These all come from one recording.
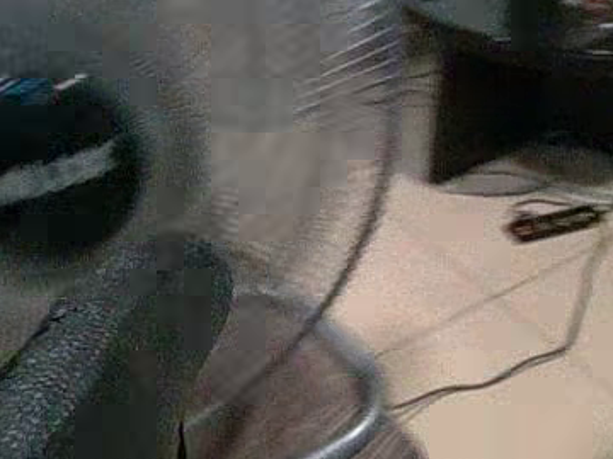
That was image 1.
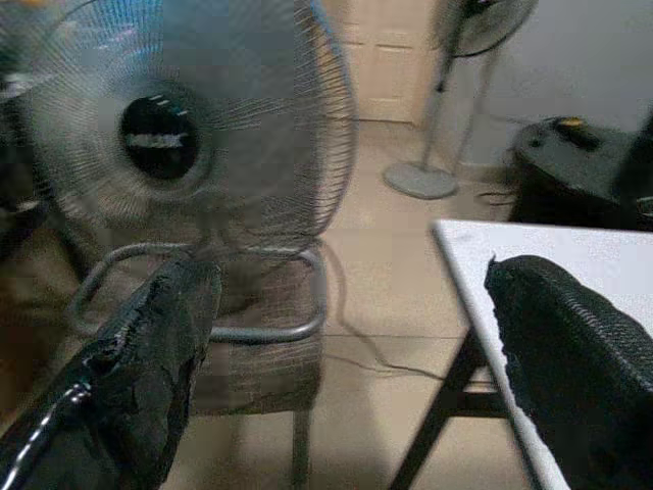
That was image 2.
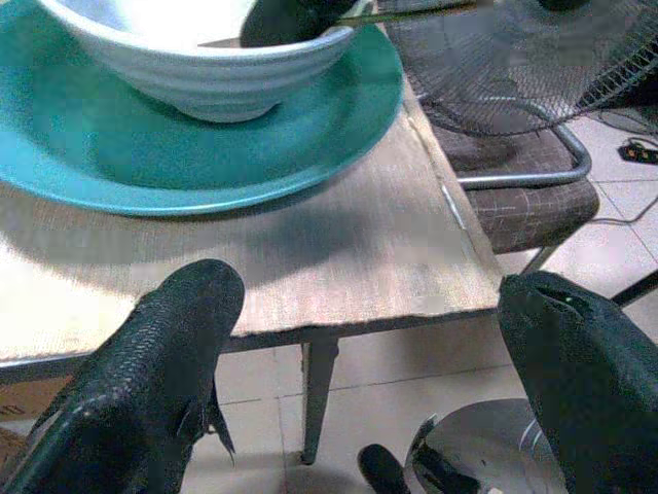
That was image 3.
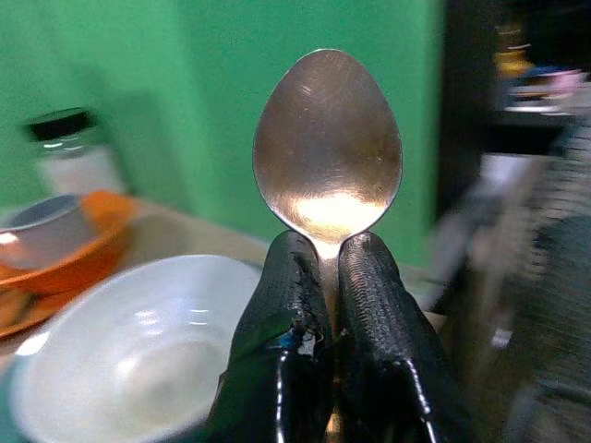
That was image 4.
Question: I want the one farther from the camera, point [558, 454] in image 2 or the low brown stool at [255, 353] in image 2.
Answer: The low brown stool at [255, 353] in image 2

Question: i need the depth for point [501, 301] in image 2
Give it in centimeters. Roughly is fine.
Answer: 9cm

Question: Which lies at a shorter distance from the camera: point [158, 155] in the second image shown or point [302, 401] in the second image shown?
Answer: Point [158, 155] in the second image shown

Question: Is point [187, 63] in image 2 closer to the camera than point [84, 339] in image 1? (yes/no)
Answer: No

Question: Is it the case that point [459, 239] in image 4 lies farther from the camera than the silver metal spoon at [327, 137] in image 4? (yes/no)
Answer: Yes

